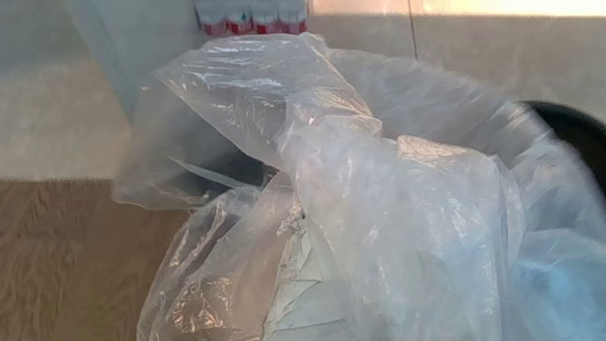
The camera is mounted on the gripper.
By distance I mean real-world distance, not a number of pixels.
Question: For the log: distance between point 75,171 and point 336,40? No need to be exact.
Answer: 26 inches.

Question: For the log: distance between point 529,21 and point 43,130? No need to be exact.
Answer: 47 inches.

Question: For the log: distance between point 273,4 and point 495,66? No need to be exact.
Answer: 21 inches.

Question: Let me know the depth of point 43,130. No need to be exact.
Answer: 40 inches.

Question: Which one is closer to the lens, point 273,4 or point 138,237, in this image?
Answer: Point 138,237.

